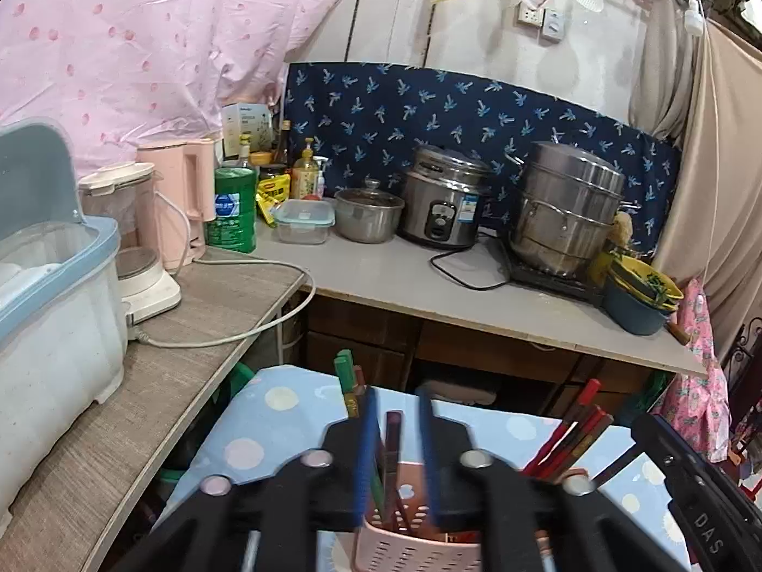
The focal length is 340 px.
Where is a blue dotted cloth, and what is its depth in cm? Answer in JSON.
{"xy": [279, 416], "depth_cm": 40.8}
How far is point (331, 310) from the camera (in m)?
0.792
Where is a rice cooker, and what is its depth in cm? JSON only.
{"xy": [446, 192], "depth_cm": 81.9}
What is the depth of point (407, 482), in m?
0.237
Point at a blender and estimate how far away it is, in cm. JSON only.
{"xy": [119, 192], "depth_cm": 33.1}
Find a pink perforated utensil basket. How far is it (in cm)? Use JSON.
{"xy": [422, 561], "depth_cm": 20.2}
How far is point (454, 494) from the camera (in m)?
0.067
